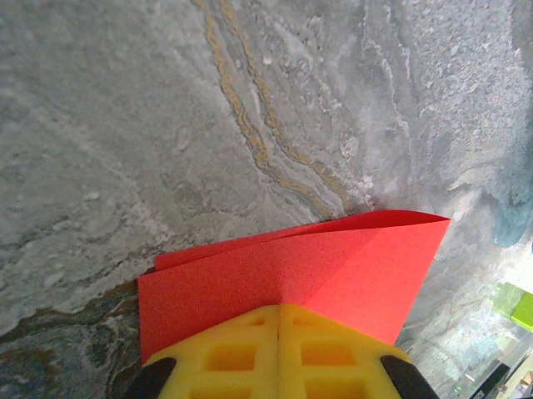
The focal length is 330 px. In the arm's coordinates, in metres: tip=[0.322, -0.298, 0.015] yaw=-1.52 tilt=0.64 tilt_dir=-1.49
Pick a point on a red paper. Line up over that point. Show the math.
Red paper: pixel (333, 266)
Where the gripper would land: (273, 320)
Gap right in the picture ≈ 0.018 m
Gap up in the picture ≈ 0.014 m
Picture right, in the arm's axes = (cos(yaw), sin(yaw)) = (cos(-1.52), sin(-1.52)) = (0.051, -0.999)
Picture up, in the arm's axes = (-sin(yaw), cos(yaw)) = (0.999, 0.051)
Move = gap right × picture right + gap up × picture up = 0.018 × (0.051, -0.999) + 0.014 × (0.999, 0.051) = (0.015, -0.017) m
New position = tip + move = (0.322, -0.298) + (0.015, -0.017) = (0.337, -0.315) m
Distance to move = √(0.015² + (-0.017)²) = 0.023 m
Lined up before moving (within 0.02 m)? 0.023 ≥ 0.02, so no
